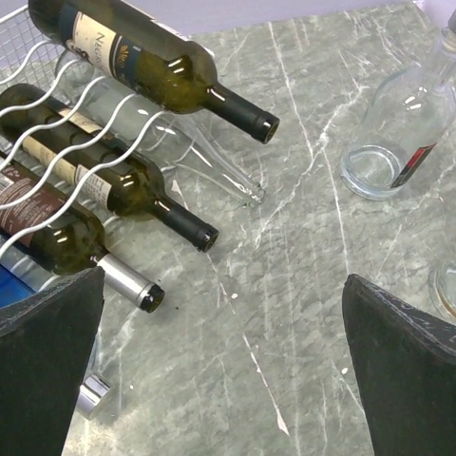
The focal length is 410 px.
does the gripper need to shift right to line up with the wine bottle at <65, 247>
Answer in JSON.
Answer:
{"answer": false}
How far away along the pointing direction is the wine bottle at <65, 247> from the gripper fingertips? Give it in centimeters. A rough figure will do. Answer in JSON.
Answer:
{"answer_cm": 16}
